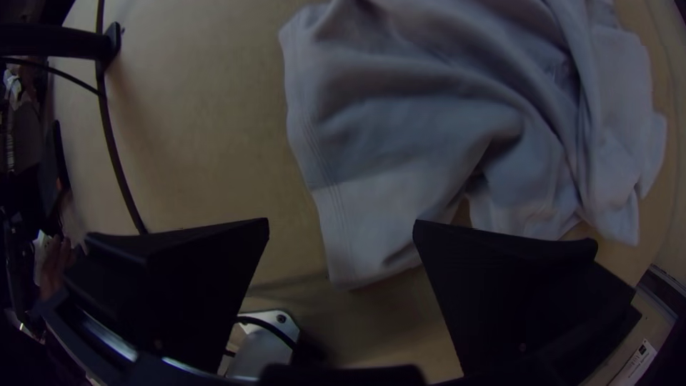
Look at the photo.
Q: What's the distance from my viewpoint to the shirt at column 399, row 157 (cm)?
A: Roughly 10.6 cm
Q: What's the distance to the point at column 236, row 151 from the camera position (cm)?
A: Roughly 14.4 cm
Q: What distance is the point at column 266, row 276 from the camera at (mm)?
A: Roughly 158 mm
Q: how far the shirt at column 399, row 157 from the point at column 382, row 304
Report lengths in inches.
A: Roughly 4.5 in
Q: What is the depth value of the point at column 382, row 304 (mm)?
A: Roughly 152 mm
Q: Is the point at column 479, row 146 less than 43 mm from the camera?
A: No
